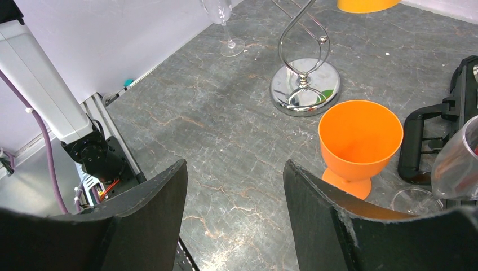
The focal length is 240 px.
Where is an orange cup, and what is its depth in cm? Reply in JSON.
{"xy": [361, 130], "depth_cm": 31.5}
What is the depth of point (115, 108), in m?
0.668
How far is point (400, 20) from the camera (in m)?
0.539
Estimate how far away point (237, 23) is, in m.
0.704
